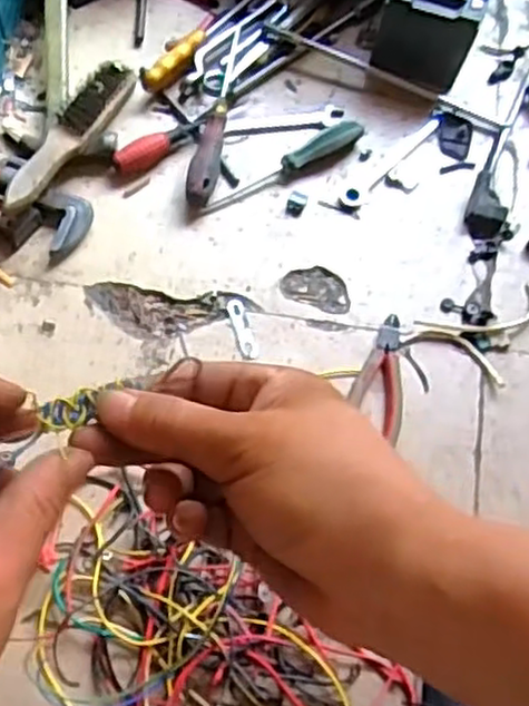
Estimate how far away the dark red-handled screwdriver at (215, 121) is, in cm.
86.5
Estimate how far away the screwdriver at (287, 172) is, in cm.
84.4
